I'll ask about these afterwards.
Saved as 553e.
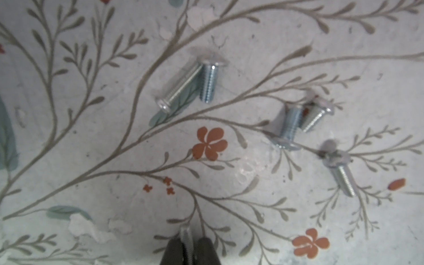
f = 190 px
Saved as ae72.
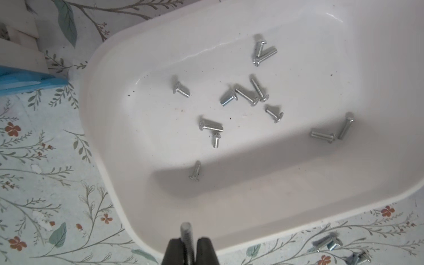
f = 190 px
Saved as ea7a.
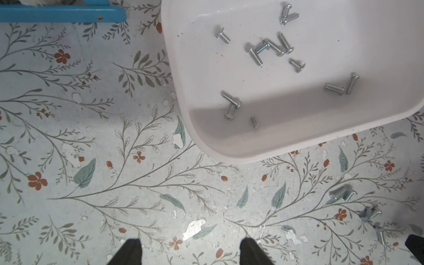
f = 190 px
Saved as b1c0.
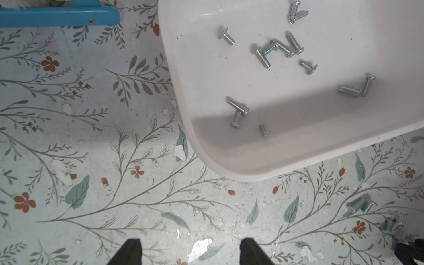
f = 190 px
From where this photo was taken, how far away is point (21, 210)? Approximately 6.5 inches.
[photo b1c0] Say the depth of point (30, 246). Approximately 6.5 inches.
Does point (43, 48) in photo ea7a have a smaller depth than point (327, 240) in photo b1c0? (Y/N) Y.
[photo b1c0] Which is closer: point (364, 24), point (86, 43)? Point (86, 43).
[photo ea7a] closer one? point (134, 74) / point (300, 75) Point (134, 74).
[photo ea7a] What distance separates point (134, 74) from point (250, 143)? Approximately 5.9 inches.
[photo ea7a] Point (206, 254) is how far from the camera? Approximately 8.8 inches.
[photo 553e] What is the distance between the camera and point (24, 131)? Approximately 2.9 inches.
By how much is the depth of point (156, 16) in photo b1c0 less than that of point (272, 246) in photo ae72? 1.4 inches.
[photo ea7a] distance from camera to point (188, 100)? Approximately 8.6 inches.
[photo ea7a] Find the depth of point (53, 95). Approximately 7.5 inches.
